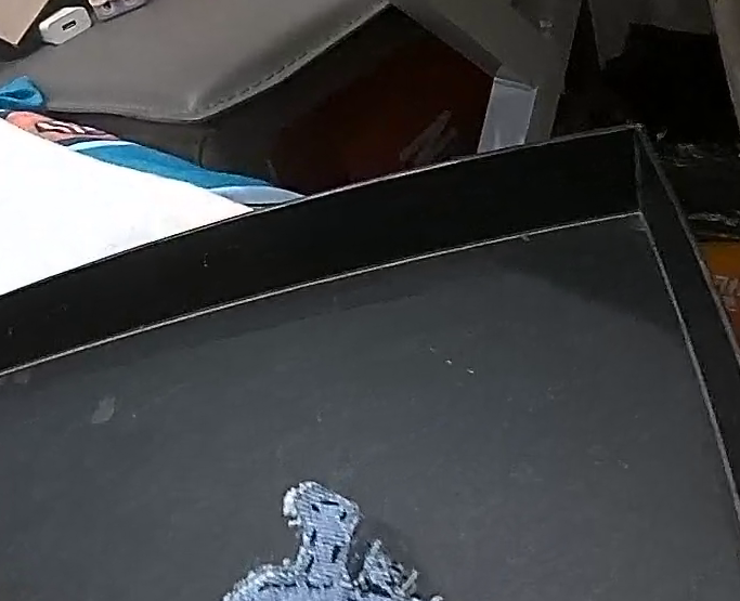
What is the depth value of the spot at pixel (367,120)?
0.594m.
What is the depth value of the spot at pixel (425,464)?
0.209m.
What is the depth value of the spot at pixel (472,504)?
0.197m.
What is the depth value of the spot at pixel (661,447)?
0.193m.
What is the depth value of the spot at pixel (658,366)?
0.208m.
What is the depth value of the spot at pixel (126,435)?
0.247m.
